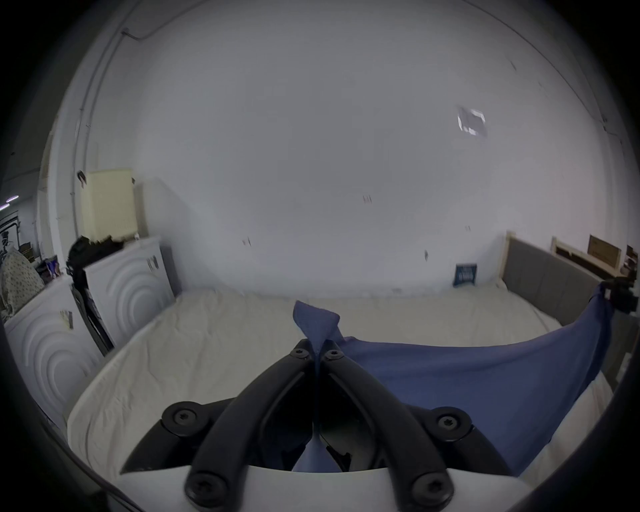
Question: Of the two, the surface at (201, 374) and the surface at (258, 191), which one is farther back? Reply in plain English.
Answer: Between the surface at (258, 191) and the surface at (201, 374), the one that lies farther from the camera is the surface at (258, 191).

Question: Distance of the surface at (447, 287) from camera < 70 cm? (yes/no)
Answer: No.

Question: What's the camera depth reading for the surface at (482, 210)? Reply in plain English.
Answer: The camera is separated from the surface at (482, 210) by 82.8 cm.

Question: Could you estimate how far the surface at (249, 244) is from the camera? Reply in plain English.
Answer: The surface at (249, 244) is at a depth of 99.8 cm.

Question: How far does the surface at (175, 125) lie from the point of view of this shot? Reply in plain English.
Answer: The range from the camera to the surface at (175, 125) is 78.0 cm.

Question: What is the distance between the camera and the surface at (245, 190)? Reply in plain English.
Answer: The surface at (245, 190) lies at roughly 90.4 cm from the camera.

